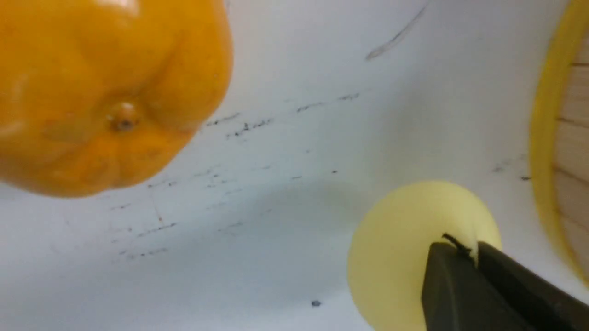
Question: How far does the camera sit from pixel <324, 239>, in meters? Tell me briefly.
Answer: The z-distance from the camera to pixel <324, 239> is 0.179 m.

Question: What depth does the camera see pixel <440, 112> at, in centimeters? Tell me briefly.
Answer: The camera sees pixel <440, 112> at a depth of 16.1 cm.

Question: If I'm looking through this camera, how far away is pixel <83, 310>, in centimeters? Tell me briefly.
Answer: In camera coordinates, pixel <83, 310> has a depth of 19.0 cm.

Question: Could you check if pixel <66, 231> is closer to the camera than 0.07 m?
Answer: no

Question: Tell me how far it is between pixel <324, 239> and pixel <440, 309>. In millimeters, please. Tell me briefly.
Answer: In the real scene, pixel <324, 239> and pixel <440, 309> are separated by 82 mm, point to point.

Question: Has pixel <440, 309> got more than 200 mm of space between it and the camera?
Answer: no

